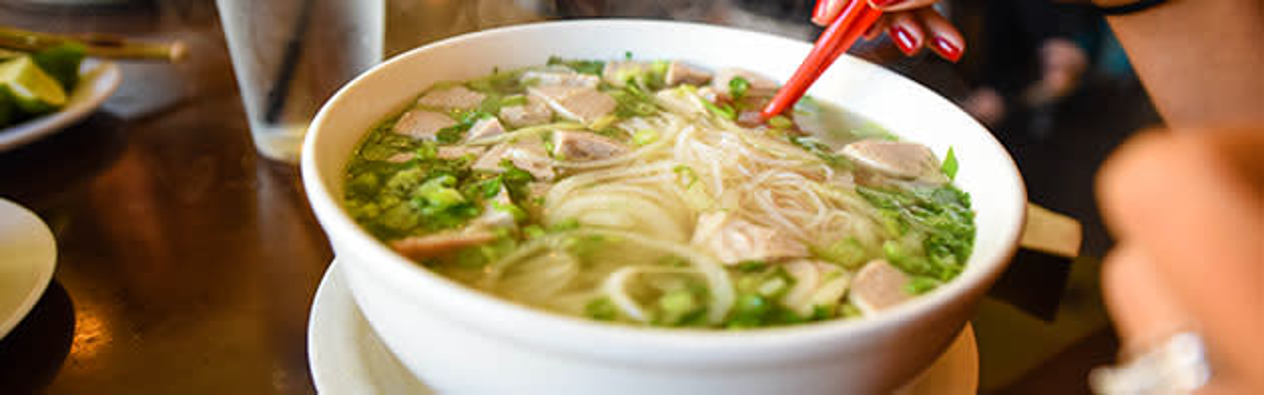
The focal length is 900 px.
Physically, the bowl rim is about 190 millimeters in length.
